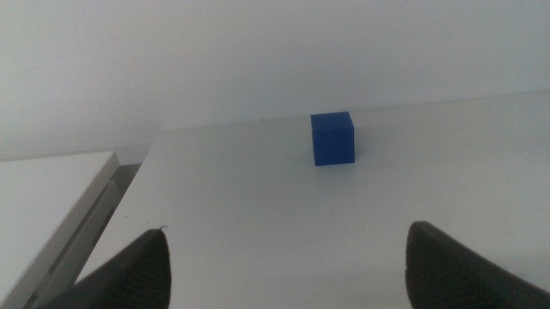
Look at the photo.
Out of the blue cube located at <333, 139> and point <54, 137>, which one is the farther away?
Point <54, 137>.
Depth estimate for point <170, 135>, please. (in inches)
About 25.9 inches.
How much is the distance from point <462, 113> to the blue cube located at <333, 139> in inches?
About 9.5 inches.
